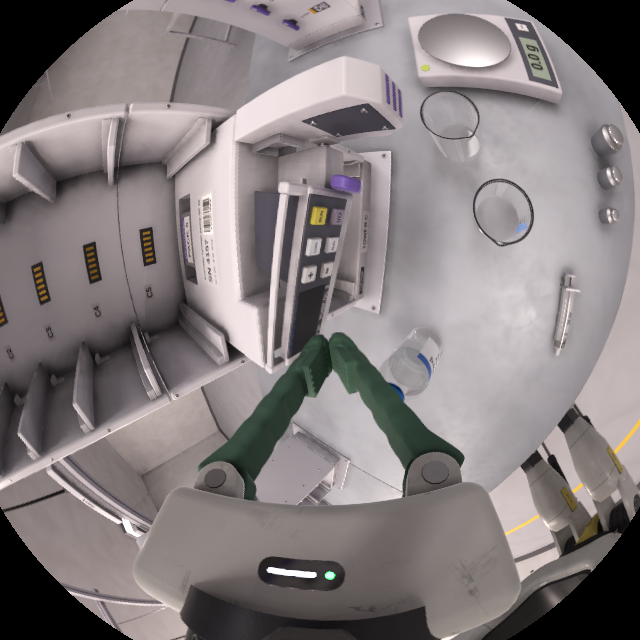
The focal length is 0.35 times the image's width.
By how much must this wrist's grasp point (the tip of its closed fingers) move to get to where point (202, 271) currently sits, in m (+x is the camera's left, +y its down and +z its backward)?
(0.129, -0.074, -0.028)

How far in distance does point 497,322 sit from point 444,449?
307 mm

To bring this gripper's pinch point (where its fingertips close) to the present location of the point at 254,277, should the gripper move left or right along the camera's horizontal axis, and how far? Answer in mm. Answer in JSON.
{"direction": "left", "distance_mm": 62}

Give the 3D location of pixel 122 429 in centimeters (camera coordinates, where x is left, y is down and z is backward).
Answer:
(480.8, 266.6, -344.6)

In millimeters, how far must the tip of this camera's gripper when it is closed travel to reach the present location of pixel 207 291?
140

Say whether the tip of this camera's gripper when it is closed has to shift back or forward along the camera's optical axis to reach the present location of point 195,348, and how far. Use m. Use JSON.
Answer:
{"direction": "forward", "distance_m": 0.053}

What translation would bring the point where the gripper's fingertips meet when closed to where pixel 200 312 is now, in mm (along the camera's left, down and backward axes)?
(154, -34, -71)

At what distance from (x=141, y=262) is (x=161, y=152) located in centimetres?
13.6

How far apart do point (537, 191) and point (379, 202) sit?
255 millimetres

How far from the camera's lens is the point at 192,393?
5.03 metres

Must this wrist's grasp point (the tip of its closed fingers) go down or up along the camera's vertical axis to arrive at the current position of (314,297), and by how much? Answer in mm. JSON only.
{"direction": "up", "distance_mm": 41}

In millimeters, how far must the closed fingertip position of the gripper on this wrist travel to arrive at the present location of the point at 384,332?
262

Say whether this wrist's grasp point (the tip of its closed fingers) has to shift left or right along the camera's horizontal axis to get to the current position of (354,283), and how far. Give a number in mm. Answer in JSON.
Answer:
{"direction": "right", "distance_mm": 48}

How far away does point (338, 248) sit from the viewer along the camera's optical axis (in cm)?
16.1

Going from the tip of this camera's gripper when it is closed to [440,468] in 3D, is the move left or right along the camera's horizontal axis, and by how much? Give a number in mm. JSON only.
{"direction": "right", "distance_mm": 30}

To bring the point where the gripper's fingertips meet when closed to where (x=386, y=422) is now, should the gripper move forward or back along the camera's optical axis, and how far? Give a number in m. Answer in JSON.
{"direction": "back", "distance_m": 0.082}

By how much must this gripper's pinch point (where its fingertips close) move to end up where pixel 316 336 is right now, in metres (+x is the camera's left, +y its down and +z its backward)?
(0.011, -0.013, 0.013)

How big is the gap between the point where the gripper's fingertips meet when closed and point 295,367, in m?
0.04

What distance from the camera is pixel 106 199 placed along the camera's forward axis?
145 millimetres

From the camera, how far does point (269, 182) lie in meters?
0.15
